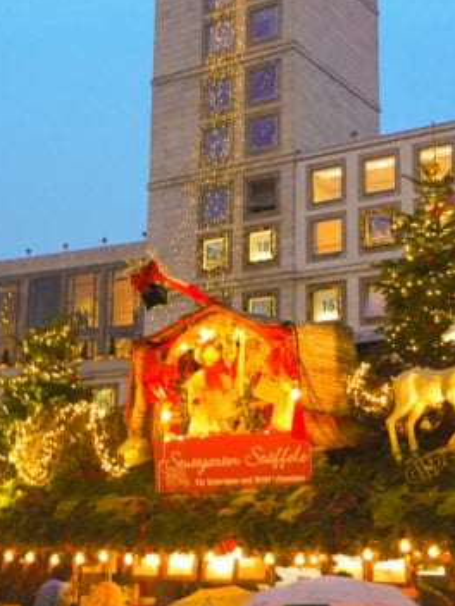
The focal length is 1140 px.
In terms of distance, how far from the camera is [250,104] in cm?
6040

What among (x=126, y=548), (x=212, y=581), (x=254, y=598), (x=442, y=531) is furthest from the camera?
(x=212, y=581)

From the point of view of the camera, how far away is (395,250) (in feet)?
178

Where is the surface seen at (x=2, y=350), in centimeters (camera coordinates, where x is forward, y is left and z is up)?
(6632, 1322, -279)

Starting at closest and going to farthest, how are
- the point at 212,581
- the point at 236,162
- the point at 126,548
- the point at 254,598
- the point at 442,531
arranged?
the point at 254,598, the point at 442,531, the point at 126,548, the point at 212,581, the point at 236,162

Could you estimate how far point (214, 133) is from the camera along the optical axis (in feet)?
199

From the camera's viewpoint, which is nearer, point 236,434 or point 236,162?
point 236,434

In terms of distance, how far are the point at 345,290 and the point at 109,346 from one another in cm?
1531

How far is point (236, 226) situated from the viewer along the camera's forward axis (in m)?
58.6

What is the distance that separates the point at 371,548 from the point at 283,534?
86cm

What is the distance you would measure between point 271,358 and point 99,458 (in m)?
2.64

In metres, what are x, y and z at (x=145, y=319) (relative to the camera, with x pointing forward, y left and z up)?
(60.38, 4.36, -0.87)

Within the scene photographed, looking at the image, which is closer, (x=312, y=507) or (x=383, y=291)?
(x=312, y=507)

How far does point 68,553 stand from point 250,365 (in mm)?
2865

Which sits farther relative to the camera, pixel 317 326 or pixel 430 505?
pixel 317 326

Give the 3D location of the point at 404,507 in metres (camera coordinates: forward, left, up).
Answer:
(10.26, -1.56, -1.81)

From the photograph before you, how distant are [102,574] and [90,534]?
1.22 m

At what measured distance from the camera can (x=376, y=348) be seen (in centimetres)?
1349

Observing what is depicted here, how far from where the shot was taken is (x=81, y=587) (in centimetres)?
1367

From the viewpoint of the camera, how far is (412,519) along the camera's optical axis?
10166 millimetres

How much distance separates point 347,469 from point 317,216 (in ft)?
150

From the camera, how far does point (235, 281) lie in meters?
58.0

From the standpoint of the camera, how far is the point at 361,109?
65.0m
